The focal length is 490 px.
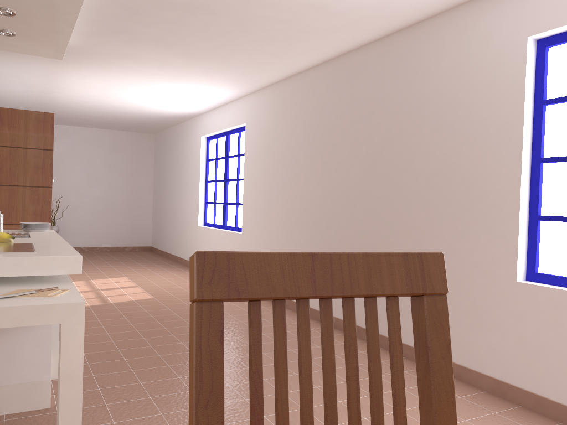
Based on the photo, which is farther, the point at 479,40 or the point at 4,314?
the point at 479,40

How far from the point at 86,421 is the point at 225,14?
2820mm

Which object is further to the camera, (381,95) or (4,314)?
(381,95)

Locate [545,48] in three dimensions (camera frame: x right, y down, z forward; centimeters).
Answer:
(152, -95, 286)

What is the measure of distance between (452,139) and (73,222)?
8366 mm

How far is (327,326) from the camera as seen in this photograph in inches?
23.7

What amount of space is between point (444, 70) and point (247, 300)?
326cm

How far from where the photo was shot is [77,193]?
9.78 metres

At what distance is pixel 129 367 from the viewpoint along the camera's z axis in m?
3.24

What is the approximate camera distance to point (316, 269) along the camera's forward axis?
23.6 inches

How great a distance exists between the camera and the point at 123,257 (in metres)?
9.26

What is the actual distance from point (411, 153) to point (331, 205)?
110 centimetres

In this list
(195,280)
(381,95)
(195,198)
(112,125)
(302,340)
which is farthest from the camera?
(112,125)

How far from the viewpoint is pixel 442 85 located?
343cm

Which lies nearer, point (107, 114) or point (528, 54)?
point (528, 54)

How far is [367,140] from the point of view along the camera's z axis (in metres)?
4.14

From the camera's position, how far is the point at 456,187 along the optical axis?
3.30m

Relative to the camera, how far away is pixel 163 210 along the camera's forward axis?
9.73m

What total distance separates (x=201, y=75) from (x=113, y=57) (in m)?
0.96

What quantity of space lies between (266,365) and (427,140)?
6.43 ft

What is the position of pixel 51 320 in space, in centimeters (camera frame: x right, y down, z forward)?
(-101, 47, 213)

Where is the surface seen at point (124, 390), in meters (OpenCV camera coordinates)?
(-0.92, 1.03, 2.84)

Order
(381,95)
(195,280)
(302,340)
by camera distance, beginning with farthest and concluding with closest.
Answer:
(381,95) > (302,340) > (195,280)
